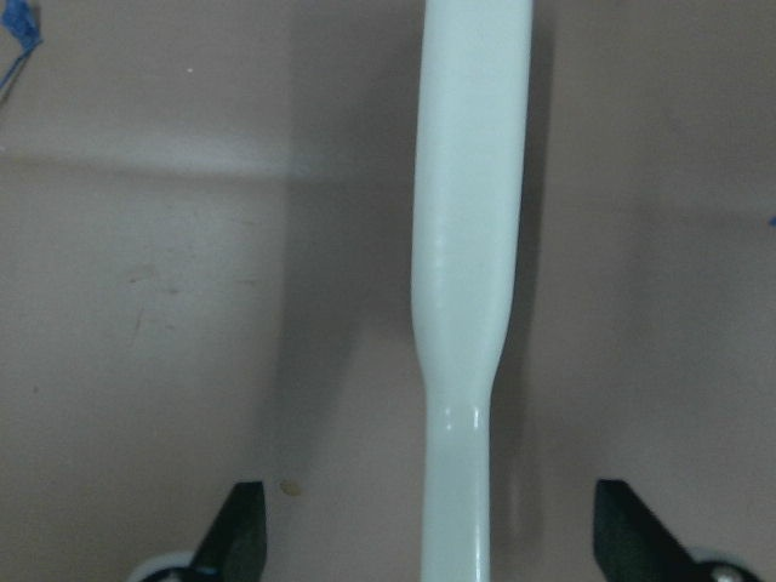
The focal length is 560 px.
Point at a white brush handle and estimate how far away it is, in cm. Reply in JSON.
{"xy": [475, 39], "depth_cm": 20.1}
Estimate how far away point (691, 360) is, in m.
0.264
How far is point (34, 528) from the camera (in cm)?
27.7
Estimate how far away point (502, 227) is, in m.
0.207
